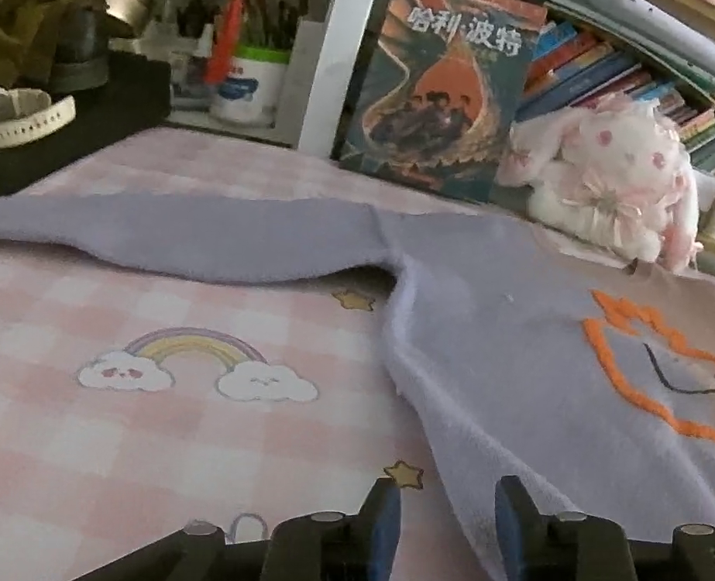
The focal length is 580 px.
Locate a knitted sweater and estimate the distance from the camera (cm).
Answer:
[565,376], 30.2 cm

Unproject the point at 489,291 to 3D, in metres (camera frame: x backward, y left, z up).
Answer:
(-0.379, -0.087, 0.000)

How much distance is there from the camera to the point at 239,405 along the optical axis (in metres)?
0.234

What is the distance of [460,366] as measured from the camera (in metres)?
0.291

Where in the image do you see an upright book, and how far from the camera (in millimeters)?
[441,89], 587 millimeters

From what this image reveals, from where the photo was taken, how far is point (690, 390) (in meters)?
0.319

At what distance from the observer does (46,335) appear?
24.2cm

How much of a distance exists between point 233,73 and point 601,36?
1.508 ft

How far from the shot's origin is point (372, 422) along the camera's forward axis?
0.243 m

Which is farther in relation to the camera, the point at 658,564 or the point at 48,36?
the point at 48,36

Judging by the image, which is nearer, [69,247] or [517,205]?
[69,247]

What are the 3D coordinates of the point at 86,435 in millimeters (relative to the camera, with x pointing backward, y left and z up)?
(-196, 103, -51)

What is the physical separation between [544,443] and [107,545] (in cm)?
18.7

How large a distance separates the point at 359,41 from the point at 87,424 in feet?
1.702

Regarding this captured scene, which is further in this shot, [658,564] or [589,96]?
[589,96]

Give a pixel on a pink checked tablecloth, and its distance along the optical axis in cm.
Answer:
(61,438), 19.0 cm

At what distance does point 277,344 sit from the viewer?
0.927ft

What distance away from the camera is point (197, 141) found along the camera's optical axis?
0.601m

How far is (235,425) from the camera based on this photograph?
8.72 inches

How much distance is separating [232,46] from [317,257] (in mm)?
403
